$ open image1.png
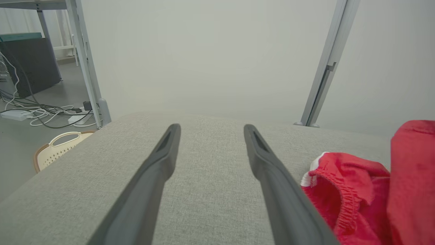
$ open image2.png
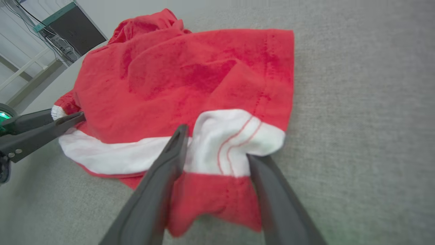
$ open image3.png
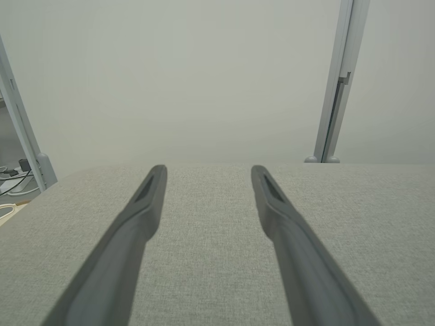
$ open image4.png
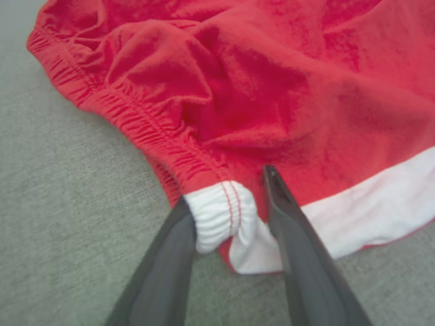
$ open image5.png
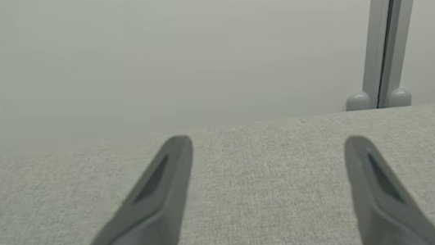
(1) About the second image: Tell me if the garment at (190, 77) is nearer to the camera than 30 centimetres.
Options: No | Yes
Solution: Yes
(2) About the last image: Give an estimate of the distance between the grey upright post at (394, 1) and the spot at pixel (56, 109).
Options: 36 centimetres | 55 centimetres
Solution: 55 centimetres
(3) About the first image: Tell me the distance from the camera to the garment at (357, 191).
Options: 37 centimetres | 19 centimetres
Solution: 19 centimetres
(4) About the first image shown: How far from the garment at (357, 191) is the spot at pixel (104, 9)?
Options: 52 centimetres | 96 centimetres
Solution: 96 centimetres
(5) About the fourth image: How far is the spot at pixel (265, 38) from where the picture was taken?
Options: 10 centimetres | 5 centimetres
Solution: 10 centimetres
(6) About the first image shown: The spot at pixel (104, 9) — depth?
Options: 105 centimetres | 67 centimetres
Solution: 67 centimetres
